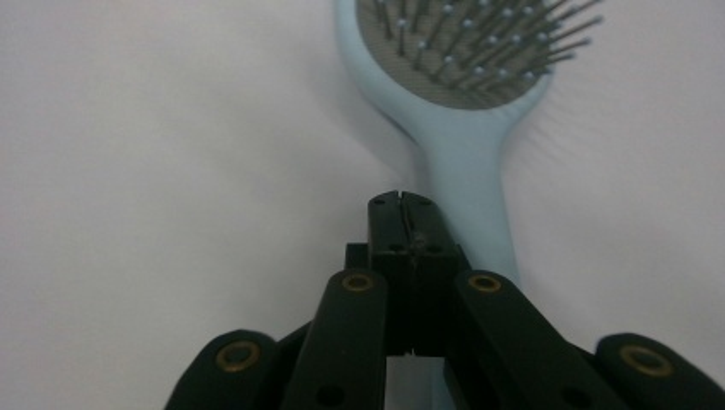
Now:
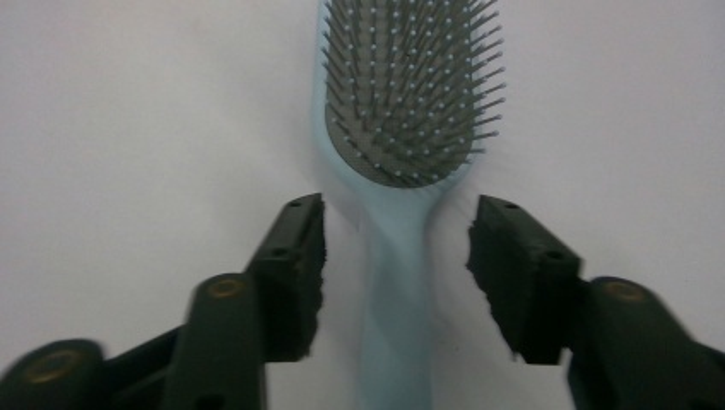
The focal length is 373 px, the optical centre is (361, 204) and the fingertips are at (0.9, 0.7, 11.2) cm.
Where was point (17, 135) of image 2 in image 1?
out of view
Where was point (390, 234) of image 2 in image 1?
[458, 165]
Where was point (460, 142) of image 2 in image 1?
[542, 41]
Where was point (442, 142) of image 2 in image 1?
[518, 46]
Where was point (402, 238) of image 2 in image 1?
[475, 169]
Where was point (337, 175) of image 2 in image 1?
[381, 97]
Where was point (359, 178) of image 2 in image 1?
[412, 98]
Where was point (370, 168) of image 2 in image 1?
[425, 83]
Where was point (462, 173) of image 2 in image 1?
[543, 88]
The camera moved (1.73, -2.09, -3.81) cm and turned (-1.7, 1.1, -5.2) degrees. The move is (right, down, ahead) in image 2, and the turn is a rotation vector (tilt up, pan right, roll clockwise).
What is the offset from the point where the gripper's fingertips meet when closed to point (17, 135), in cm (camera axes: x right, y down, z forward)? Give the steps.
In image 1: out of view, so can't triangulate
Depth ≈ 14.6 cm
Right of the camera = (x - centre x) × depth / focal length = (17 - 361) × 14.6 / 373 = -13.5 cm
Down from the camera = (y - centre y) × depth / focal length = (135 - 204) × 14.6 / 373 = -2.7 cm
From the fingertips = (right, down, depth) - fingertips = (-13.5, -2.7, 14.6) - (0.9, 0.7, 11.2) = (-14.4, -3.4, 3.4) cm
Is that point where the fingertips would close? no
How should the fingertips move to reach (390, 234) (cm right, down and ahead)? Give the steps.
In image 1: (458, 165)
Lens distortion: small
Corrected for the turn = (458, 165) rotated by (1.7, -1.1, 5.2) degrees = (454, 163)
Disparity in y = 163 - 234 = -71 px
Pixels from centre = 163 - 204 = -41 px
Depth = (focal length × move down - pixels from centre × move ahead) / disparity = (373 × (-2.09) - (-41) × (-3.81)) / (-71) = (-779.57 - 156.21) / (-71) = -935.78 / (-71) = 13.2 cm
Right of the camera = (x - centre x) × depth / focal length = (390 - 361) × 13.2 / 373 = 1.0 cm
Down from the camera = (y - centre y) × depth / focal length = (234 - 204) × 13.2 / 373 = 1.1 cm
From the fingertips = (right, down, depth) - fingertips = (1.0, 1.1, 13.2) - (0.9, 0.7, 11.2) = (0.1, 0.4, 2.0) cm
Is that point where the fingertips would close? no
